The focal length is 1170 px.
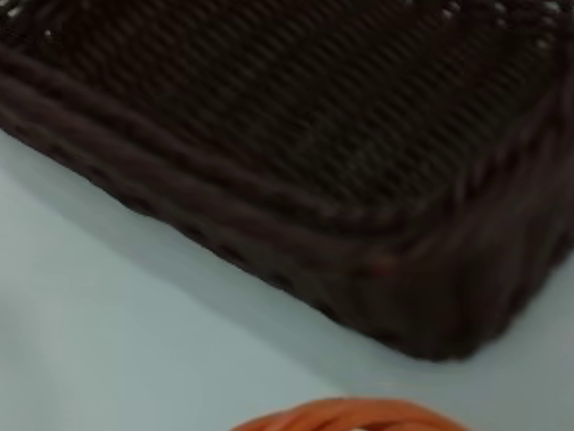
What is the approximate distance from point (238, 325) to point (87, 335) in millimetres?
50

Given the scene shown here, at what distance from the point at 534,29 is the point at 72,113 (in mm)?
194

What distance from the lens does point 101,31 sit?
0.48 metres

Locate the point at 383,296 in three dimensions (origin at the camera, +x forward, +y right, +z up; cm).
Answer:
(31.2, 2.6, -2.2)

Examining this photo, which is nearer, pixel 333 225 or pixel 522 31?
pixel 333 225

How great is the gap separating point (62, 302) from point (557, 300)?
0.16 m

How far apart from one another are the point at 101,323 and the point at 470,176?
6.24 inches

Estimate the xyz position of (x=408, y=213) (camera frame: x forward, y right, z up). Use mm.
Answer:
(265, 28, 0)

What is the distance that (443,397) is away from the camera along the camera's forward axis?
0.34 metres

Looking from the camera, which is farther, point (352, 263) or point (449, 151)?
point (449, 151)

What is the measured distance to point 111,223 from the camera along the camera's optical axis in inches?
16.28

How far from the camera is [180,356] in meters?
0.37

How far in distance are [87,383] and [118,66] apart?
0.15 m

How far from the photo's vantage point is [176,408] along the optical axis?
35.1 centimetres

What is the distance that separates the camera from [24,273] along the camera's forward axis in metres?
0.40

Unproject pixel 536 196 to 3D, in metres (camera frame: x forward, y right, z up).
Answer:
(0.274, 0.058, 0.005)

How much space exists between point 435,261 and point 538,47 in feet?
0.63

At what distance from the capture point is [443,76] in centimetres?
42.8

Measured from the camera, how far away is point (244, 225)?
0.911ft

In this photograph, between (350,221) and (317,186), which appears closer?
(350,221)

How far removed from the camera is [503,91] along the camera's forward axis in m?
0.42
